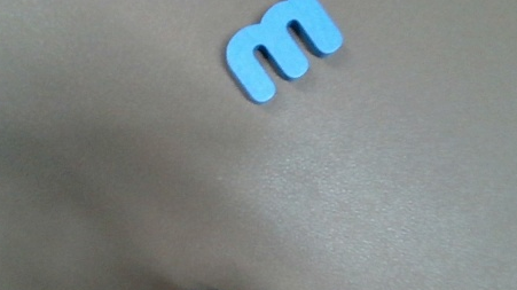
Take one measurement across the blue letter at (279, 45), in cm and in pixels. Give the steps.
Physical size ≈ 3.7 cm
Opposite edges: (236, 78), (326, 12)
Apparent size = √((326 - 236)² + (78 - 12)²) = 112 px
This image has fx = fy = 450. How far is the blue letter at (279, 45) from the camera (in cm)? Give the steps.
Depth = focal length × physical size / apparent size = 450 × 3.7 / 112 = 14.9 cm
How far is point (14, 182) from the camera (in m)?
0.153
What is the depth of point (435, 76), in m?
0.156
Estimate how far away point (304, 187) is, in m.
0.156
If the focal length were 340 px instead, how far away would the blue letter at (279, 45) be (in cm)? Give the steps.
Depth = focal length × physical size / apparent size = 340 × 3.7 / 112 = 11.2 cm
